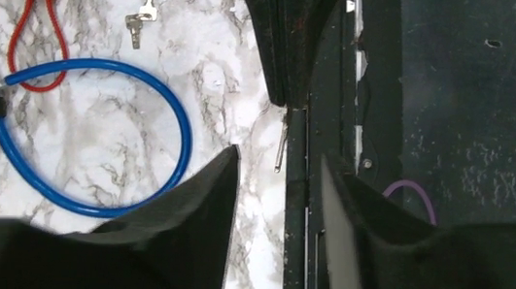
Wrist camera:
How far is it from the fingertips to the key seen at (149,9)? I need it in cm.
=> 38 cm
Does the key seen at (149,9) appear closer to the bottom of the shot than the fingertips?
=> no
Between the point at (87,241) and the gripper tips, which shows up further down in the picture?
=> the point at (87,241)
